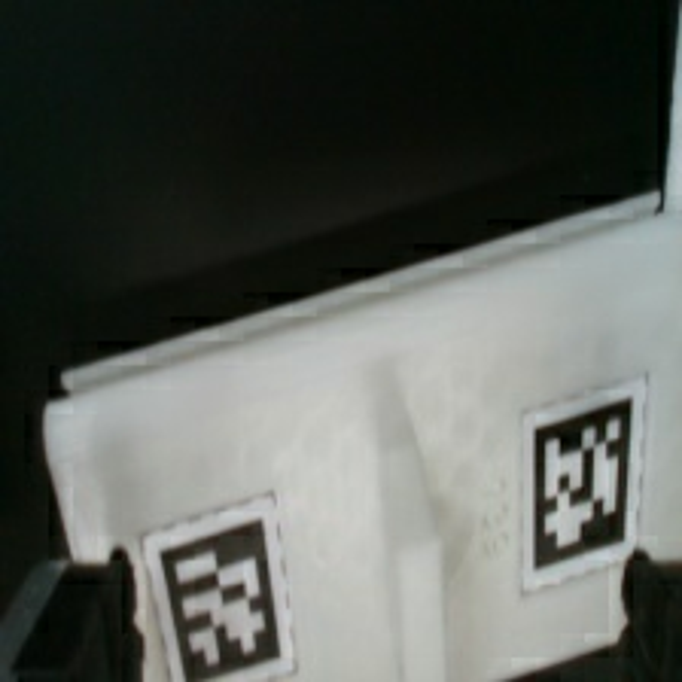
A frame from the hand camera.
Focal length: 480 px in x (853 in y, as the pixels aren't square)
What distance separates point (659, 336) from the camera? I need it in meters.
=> 0.093
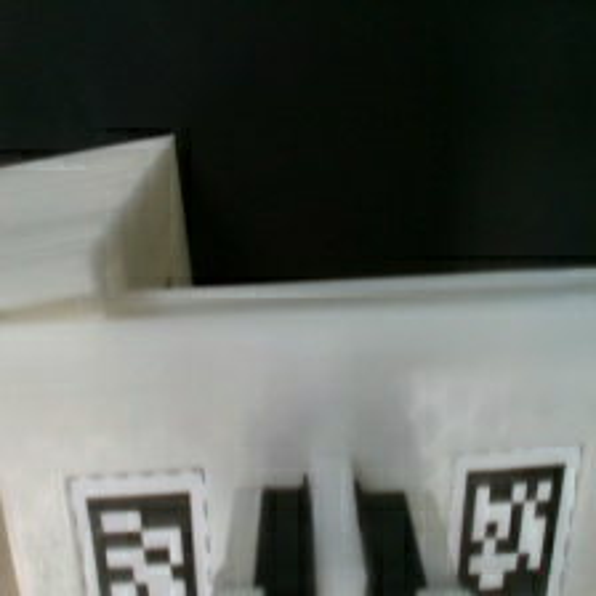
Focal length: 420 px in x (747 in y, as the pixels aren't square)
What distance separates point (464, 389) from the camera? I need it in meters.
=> 0.107
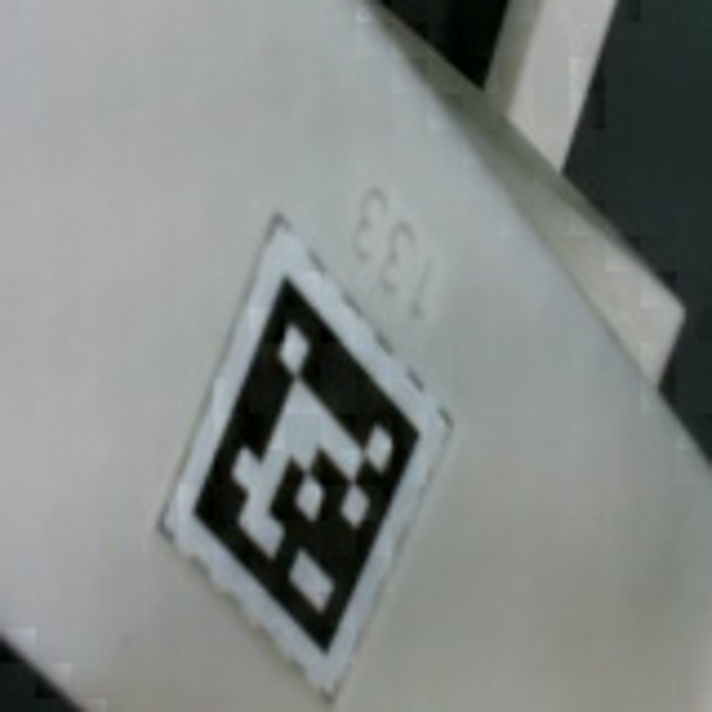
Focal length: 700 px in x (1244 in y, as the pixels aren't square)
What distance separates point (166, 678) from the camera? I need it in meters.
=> 0.084
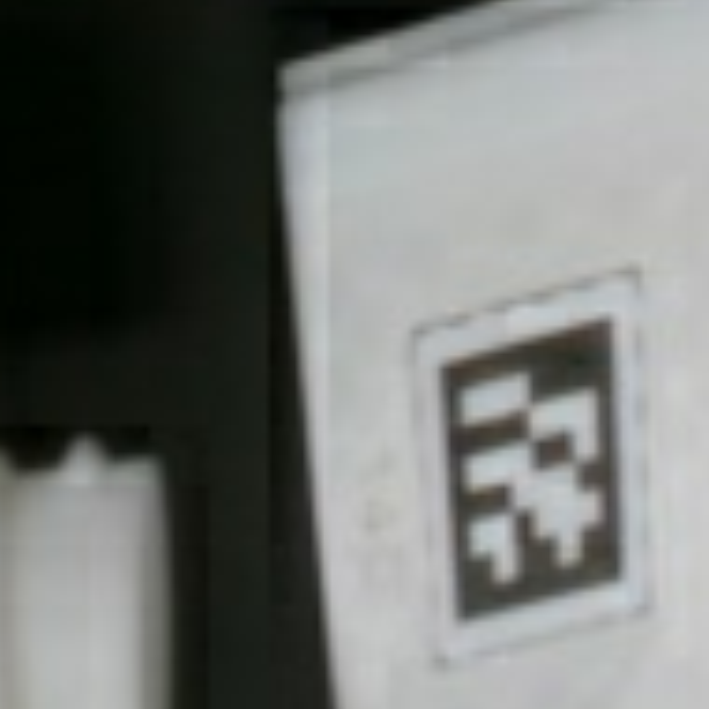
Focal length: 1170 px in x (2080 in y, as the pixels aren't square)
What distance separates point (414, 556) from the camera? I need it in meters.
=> 0.144
